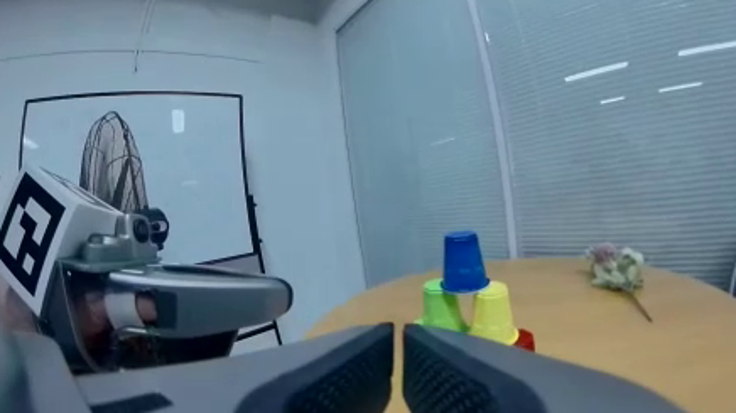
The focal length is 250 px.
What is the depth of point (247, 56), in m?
1.557
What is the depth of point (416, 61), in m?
1.284
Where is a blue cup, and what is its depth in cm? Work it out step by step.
Pixel: (463, 263)
Opposite edges: (465, 231), (465, 294)
Span in pixels = 294 - 231 = 63 px
Real span ≈ 8.7 cm
Depth = focal length × real span / span in pixels = 250 × 8.7 / 63 = 34.5 cm
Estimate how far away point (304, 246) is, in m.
1.635
